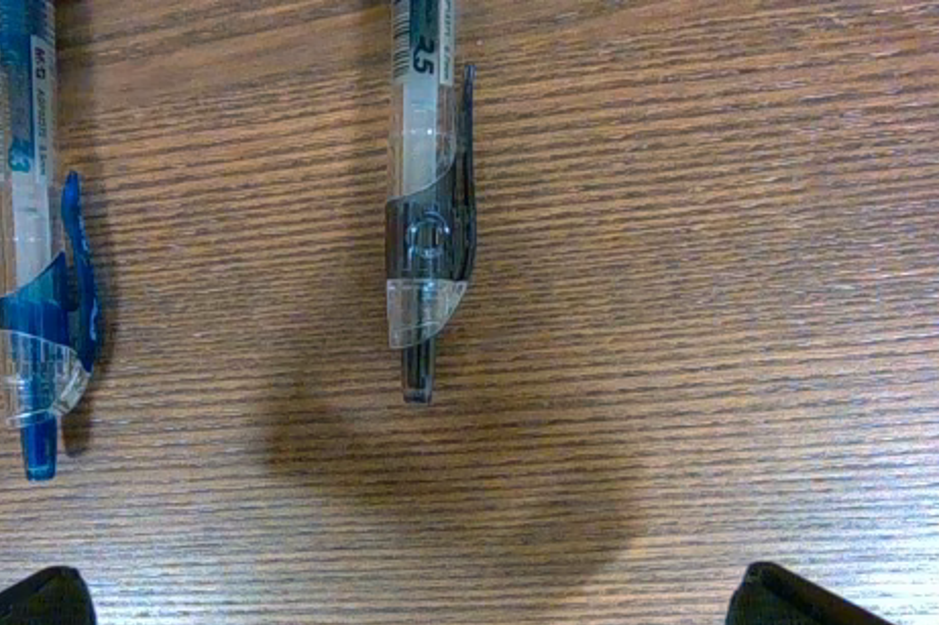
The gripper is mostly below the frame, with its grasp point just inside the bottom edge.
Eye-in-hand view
Estimate the distance from the fingertips to the blue pen at 49,322. Report lengths in metres. Reply in plain English.

approx 0.080 meters

